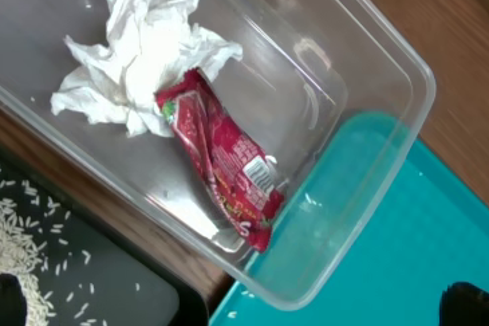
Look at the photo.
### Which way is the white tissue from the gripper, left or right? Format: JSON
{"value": "left"}

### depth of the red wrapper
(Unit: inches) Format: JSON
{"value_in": 12.2}

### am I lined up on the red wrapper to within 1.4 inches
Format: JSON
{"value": false}

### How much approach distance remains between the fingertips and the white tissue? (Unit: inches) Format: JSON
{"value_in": 8.0}

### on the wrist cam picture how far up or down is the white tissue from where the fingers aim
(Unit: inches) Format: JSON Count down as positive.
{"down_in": -0.2}

